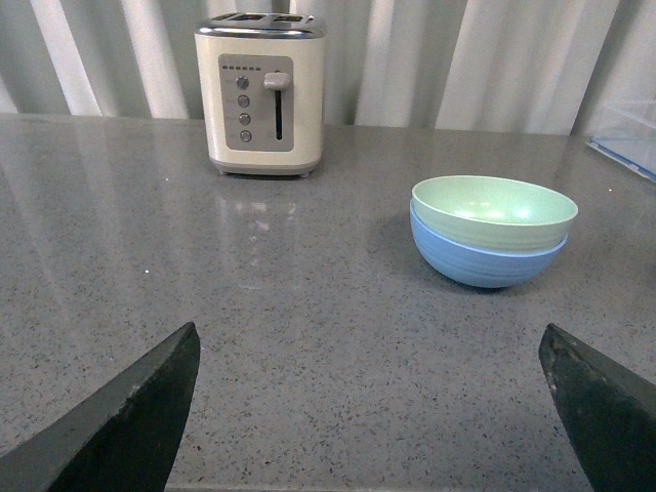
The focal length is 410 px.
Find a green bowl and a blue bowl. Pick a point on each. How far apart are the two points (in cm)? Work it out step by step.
Green bowl: at (482, 204), depth ≈ 41.1 cm
Blue bowl: at (467, 265), depth ≈ 32.2 cm
Difference across the image ≈ 7.4 cm
Depth difference = 41.1 - 32.2 = 8.9 cm
Total distance = √(difference across the image² + depth difference²) = √(7.4² + 8.9²) = 11.6 cm
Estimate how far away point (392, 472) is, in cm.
22.0
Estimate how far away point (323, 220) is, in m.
0.457
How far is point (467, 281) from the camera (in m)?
0.339
